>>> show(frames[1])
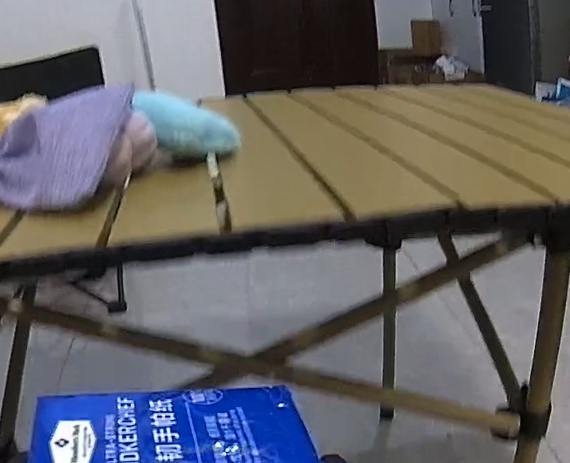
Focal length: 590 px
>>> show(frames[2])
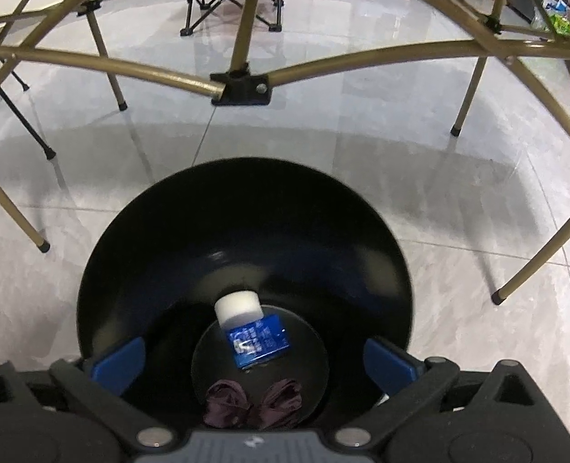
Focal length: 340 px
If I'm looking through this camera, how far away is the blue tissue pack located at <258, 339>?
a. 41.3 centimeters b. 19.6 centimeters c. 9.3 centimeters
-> a. 41.3 centimeters
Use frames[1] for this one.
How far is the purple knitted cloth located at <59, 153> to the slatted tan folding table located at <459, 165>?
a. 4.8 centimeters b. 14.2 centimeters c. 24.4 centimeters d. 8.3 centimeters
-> c. 24.4 centimeters
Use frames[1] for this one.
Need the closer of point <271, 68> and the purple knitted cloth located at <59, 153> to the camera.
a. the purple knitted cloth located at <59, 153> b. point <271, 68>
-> a. the purple knitted cloth located at <59, 153>
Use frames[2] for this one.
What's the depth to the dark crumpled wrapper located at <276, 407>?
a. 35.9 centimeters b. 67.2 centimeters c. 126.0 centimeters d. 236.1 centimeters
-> a. 35.9 centimeters
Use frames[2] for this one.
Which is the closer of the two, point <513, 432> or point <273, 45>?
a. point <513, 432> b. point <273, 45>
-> a. point <513, 432>
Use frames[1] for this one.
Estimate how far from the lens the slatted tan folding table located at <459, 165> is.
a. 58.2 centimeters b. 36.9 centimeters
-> b. 36.9 centimeters
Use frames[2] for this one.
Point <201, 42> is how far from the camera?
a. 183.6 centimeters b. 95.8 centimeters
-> b. 95.8 centimeters
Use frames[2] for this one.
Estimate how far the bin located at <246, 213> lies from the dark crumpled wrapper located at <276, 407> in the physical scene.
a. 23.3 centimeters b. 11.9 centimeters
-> a. 23.3 centimeters
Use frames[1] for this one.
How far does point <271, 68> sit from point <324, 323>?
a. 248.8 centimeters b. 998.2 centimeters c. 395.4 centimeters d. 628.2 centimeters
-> c. 395.4 centimeters
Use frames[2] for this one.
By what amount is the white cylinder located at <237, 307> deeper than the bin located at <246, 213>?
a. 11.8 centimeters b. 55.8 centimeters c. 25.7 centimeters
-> a. 11.8 centimeters
